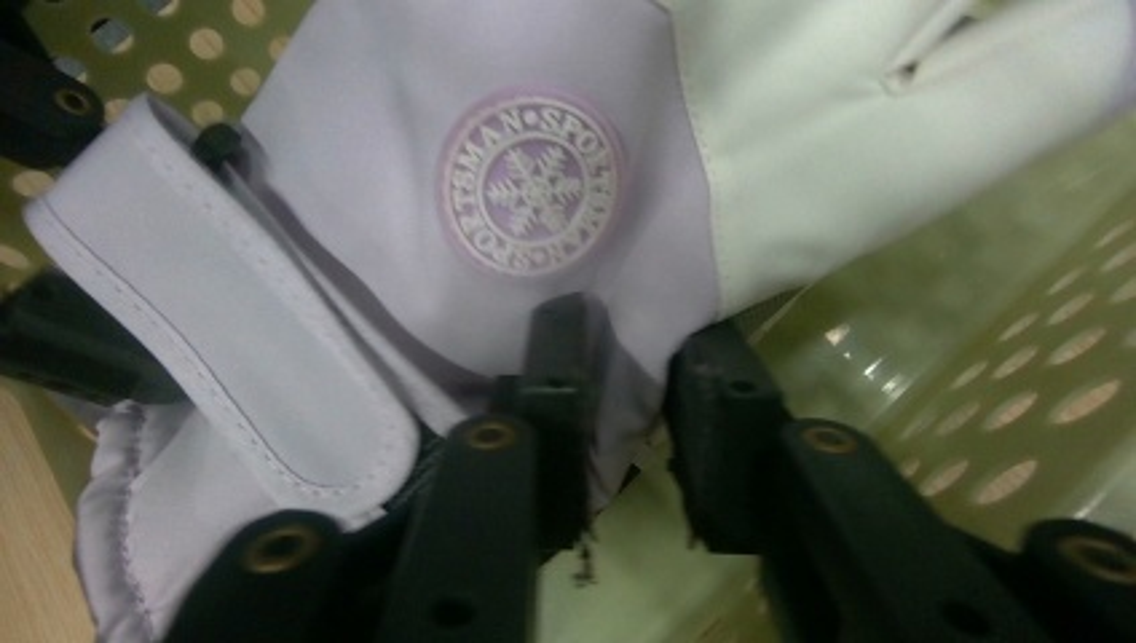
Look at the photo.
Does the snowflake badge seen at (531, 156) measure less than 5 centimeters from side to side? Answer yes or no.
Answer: yes
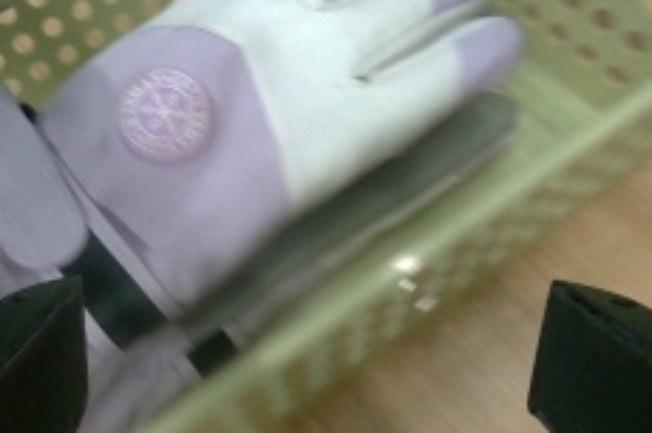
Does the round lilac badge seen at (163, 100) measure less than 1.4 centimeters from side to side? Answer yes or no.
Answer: no
